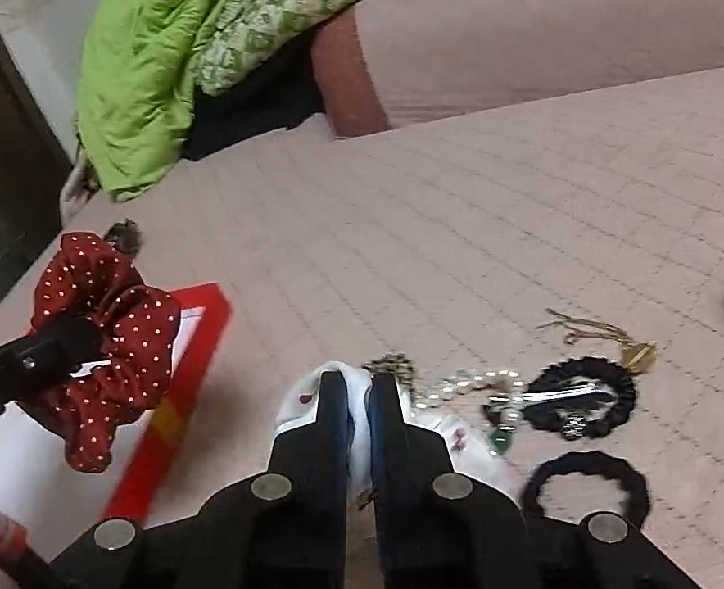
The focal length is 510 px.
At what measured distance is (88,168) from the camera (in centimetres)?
88.7

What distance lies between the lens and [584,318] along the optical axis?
0.278 m

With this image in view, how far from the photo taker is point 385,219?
17.48 inches

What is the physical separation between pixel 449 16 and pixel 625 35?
0.722ft

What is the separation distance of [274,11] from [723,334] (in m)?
0.649

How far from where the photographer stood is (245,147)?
2.338ft

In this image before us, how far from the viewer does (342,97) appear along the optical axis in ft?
2.142

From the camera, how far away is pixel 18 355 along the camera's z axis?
0.158 m

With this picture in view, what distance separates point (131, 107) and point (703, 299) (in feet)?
2.546

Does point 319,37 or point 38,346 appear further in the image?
point 319,37

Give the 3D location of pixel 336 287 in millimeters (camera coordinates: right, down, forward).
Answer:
(-20, -5, 391)

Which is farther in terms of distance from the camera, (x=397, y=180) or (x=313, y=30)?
(x=313, y=30)

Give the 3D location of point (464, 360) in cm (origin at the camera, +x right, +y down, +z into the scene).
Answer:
(6.0, 3.9, 29.2)

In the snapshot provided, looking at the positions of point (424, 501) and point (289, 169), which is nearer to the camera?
point (424, 501)

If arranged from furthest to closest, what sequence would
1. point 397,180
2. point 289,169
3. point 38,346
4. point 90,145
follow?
point 90,145 → point 289,169 → point 397,180 → point 38,346

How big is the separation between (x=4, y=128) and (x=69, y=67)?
0.780 ft

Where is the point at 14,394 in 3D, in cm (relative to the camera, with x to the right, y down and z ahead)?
(-12.0, 3.7, 14.3)

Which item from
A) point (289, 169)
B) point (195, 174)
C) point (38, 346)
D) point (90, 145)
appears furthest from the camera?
point (90, 145)

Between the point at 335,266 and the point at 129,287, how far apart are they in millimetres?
227

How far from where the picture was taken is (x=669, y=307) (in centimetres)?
25.6

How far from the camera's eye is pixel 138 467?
0.272m

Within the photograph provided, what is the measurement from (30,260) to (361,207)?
102.2cm

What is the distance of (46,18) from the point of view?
3.160 feet
